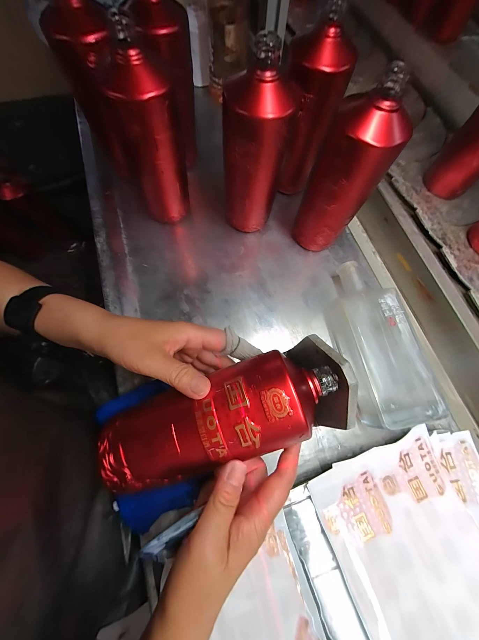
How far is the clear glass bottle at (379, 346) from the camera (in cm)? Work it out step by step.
Edge pixels: (342, 264), (411, 428)
True size ~ 24.9 cm
Size in pixels = sqrt((411 - 342)**2 + (428 - 264)**2) = 178 px
Focal length ~ 240 px
Depth = focal length * true size / size in pixels = 240 * 24.9 / 178 = 33.6 cm
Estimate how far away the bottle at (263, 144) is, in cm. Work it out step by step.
Edge pixels: (260, 32), (260, 230)
True size ~ 26.8 cm
Size in pixels = 230 - 32 = 198 px
Depth = focal length * true size / size in pixels = 240 * 26.8 / 198 = 32.5 cm
